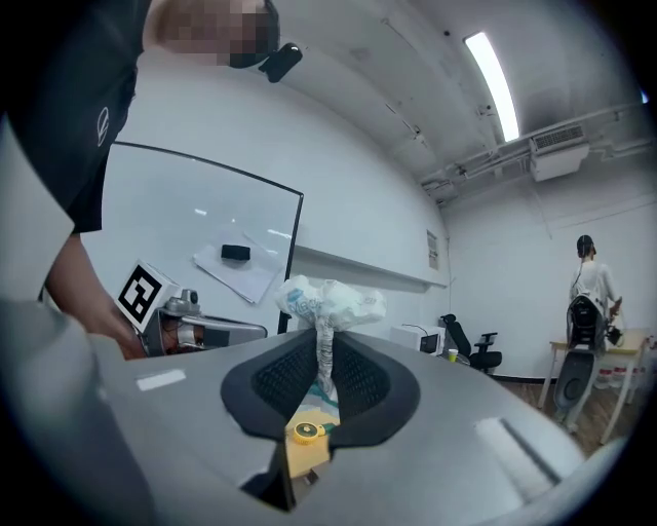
| the spot at pixel column 438, row 296 camera distance | 2.22 m. |
| real distance the spot at pixel column 291, row 207 to the spot at pixel column 252, row 332 | 0.68 m. |
| excess range of the spot at pixel column 419, row 178 relative to the spot at pixel column 419, row 276 | 0.44 m. |
| closer: the spot at pixel column 435, row 260 or the spot at pixel column 388, row 197 | The spot at pixel column 388, row 197. |
